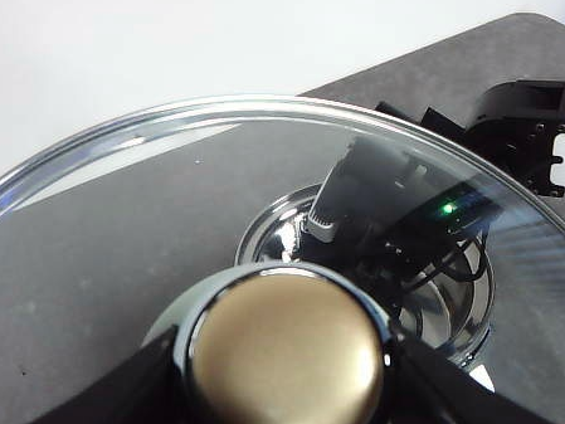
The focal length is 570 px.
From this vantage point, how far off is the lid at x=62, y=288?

70.7 cm.

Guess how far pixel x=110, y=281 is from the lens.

Pixel x=110, y=281 sits about 71.2 cm away.

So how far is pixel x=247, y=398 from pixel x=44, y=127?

That's roughly 75.5 cm.

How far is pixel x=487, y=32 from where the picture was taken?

Estimated at 112.2 cm.

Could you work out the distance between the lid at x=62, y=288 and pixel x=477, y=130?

About 53.5 cm apart.

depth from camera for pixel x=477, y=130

It's 38.9 cm away.

